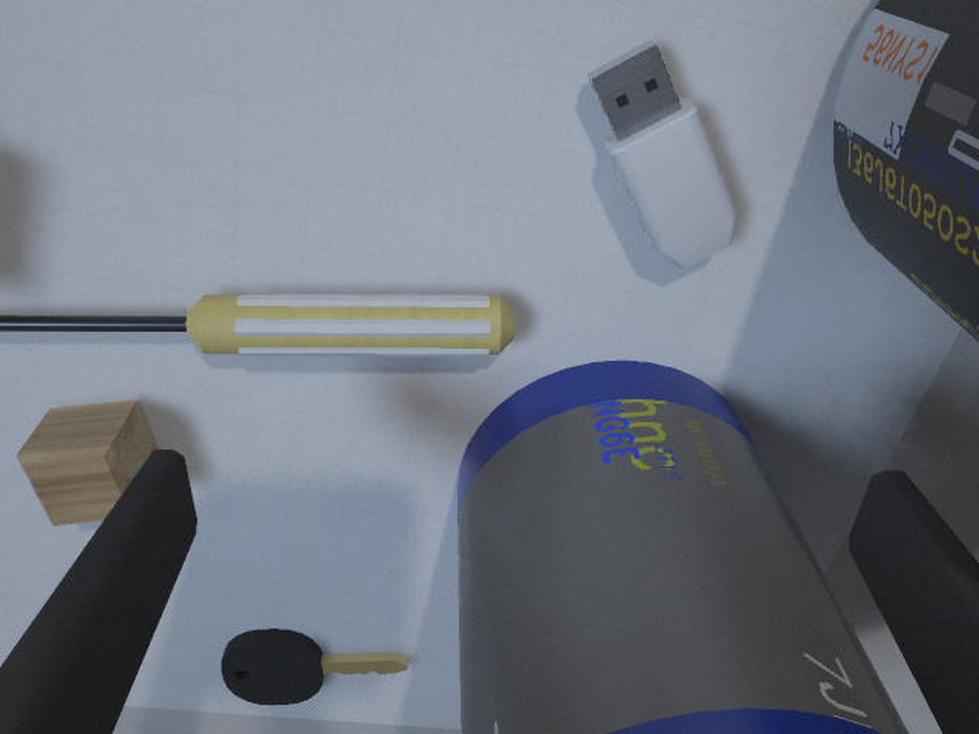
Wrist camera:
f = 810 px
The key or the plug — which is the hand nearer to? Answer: The plug.
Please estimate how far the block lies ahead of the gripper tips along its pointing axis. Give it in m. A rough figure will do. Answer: 0.03m.
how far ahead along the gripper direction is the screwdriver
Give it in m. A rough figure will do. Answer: 0.04m.
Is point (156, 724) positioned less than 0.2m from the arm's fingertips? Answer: Yep.
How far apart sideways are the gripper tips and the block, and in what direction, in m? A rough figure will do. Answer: 0.08m left.
